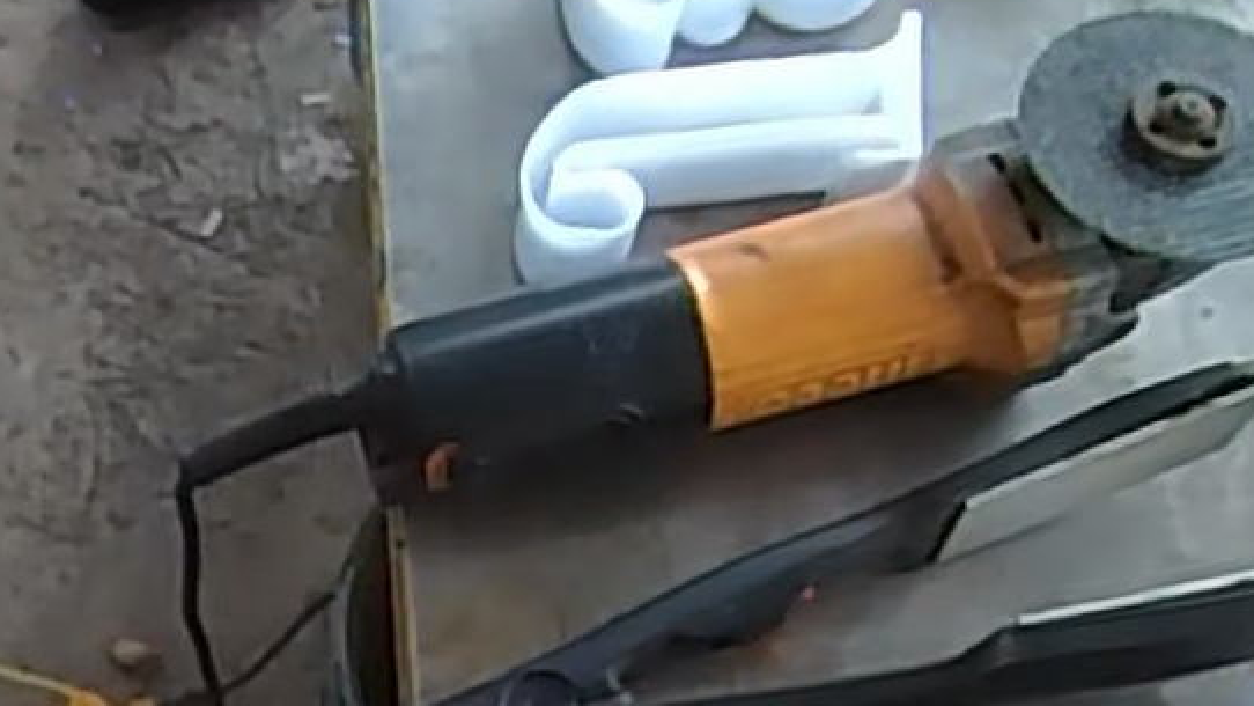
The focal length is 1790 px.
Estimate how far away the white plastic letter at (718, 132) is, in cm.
58.9
